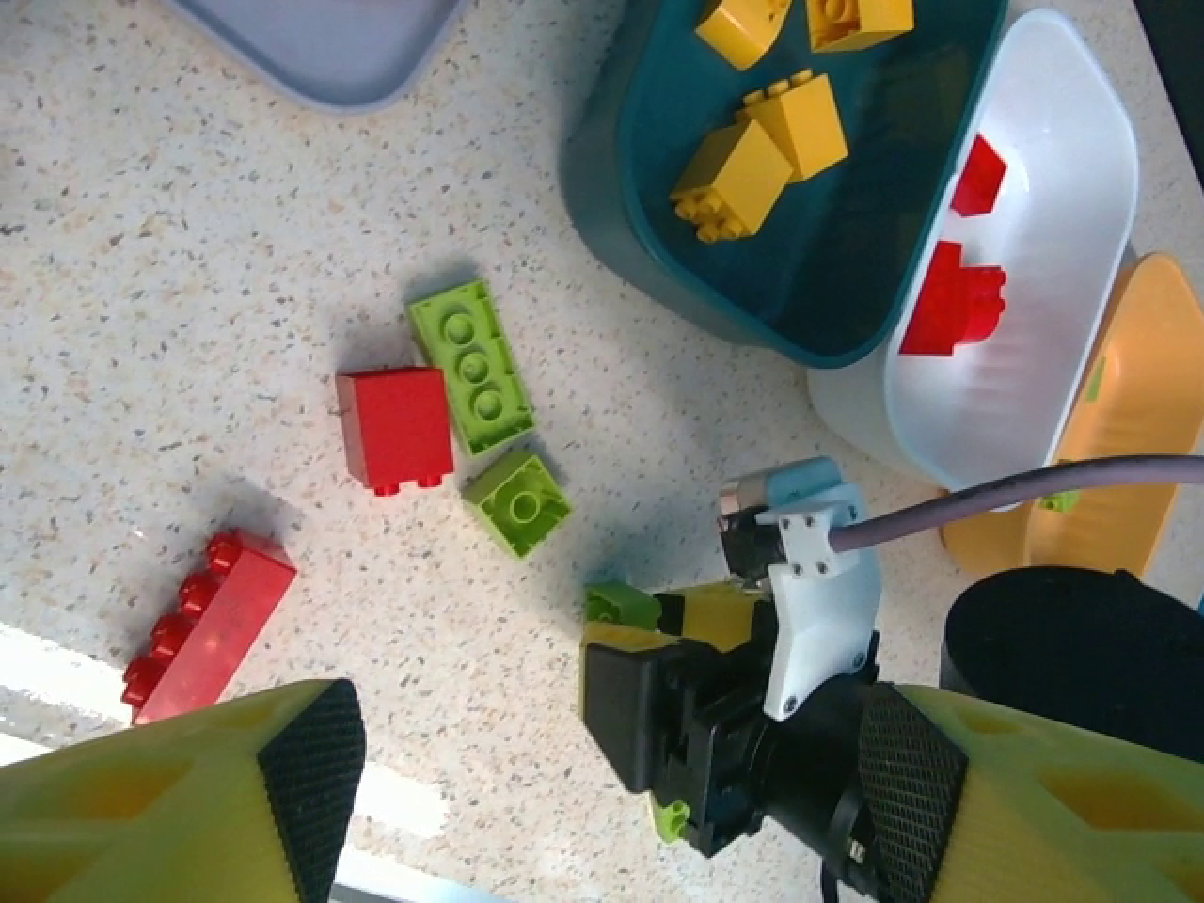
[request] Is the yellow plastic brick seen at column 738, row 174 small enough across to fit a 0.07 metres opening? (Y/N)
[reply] Y
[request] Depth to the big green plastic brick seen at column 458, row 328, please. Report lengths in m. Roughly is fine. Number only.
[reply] 0.29
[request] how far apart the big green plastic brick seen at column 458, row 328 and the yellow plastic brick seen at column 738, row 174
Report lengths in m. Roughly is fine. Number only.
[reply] 0.14
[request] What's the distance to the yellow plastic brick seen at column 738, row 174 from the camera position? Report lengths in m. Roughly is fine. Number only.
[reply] 0.31
